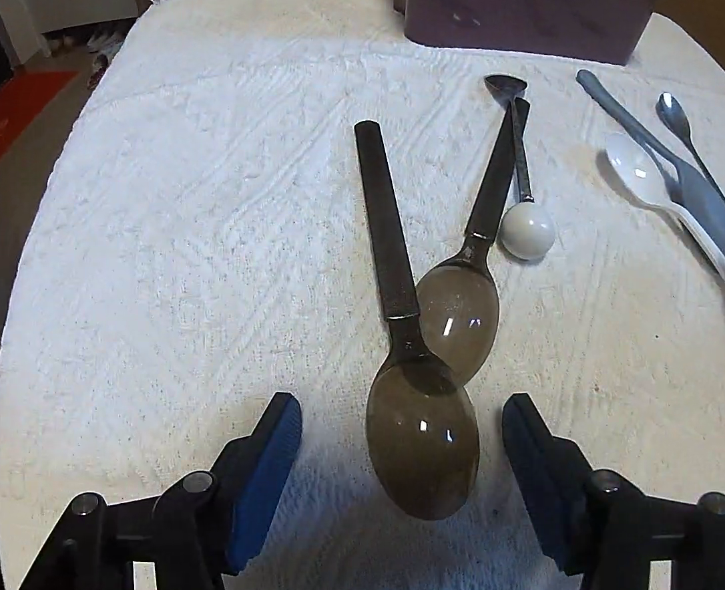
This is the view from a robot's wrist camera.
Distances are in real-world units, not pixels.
measured distance the point at [607, 162] to the point at [276, 7] - 25.8 cm
the point at [395, 148] ↔ the point at [476, 524] distance - 15.4 cm
camera depth of the point at [276, 7] - 25.4 cm
